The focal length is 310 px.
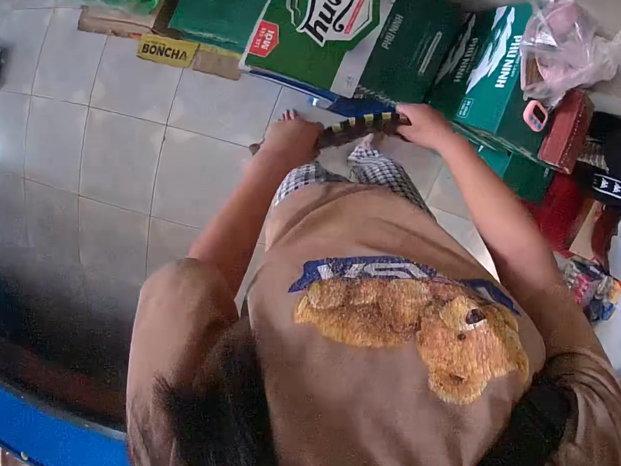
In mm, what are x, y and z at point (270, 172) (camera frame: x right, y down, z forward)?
(-52, -76, 392)

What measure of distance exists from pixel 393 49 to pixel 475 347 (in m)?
0.825

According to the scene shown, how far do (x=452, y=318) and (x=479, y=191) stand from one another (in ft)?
0.875

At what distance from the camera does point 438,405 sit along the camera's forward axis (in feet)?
0.468

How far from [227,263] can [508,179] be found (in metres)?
0.849

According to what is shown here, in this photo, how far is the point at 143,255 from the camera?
4.212 feet

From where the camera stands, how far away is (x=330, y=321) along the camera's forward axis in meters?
0.196

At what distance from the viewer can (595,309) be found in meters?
1.636

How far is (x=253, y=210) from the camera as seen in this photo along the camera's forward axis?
0.375m

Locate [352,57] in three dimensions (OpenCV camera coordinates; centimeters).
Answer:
(7.2, -35.5, 55.6)

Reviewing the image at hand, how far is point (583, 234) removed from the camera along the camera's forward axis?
68.6 centimetres

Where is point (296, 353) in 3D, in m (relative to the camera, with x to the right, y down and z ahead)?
(-0.010, 0.073, 0.179)

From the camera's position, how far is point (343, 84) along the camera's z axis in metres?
0.581

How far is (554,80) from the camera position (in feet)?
1.422

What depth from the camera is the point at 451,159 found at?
43.1 centimetres
